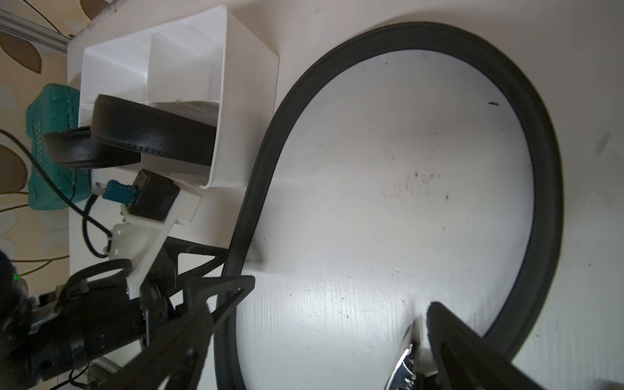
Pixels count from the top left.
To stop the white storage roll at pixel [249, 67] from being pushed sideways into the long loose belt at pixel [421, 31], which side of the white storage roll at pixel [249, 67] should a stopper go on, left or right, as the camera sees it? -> right
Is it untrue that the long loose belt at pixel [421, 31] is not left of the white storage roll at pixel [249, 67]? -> no
